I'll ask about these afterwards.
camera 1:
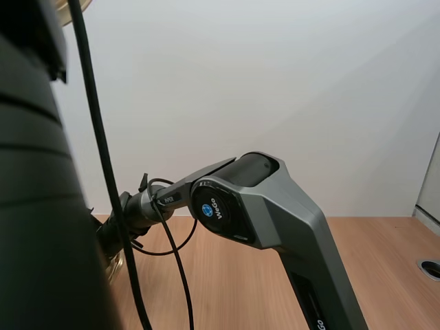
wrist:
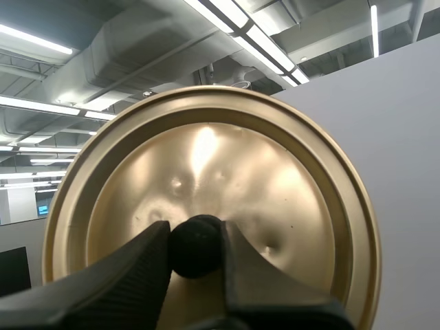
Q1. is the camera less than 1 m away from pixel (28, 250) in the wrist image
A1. no

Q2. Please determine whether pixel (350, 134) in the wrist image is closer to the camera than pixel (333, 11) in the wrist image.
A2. yes

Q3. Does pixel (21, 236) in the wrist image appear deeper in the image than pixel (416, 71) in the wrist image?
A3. yes

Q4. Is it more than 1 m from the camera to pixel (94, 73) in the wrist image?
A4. yes

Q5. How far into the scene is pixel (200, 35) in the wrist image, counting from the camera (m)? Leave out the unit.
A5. 2.19

